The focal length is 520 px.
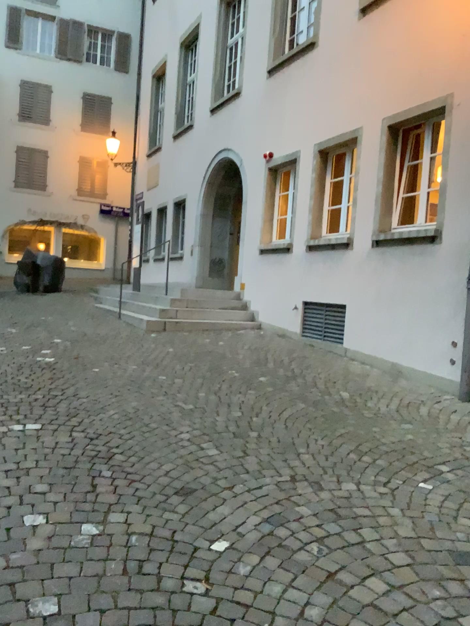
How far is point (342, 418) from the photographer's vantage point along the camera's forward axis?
4297 millimetres

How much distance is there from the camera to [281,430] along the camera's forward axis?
3930 mm

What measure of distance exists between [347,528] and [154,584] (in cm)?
103

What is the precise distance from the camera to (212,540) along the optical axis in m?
2.40

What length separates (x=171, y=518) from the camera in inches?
101

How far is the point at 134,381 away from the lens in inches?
193

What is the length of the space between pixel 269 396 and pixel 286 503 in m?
1.97

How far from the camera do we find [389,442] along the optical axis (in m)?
3.81

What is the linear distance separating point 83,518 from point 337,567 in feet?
3.92

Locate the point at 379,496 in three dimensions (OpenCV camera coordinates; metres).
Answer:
(0.82, 1.08, 2.95)

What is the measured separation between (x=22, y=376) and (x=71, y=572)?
298cm

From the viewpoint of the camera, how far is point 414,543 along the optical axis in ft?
8.19

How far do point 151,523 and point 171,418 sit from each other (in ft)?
5.06

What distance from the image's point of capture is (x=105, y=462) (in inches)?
123

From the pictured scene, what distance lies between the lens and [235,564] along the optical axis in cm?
223

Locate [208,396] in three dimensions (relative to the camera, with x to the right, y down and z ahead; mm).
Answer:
(-231, 801, 4637)

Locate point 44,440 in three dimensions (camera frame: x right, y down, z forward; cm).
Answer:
(-123, 87, 337)
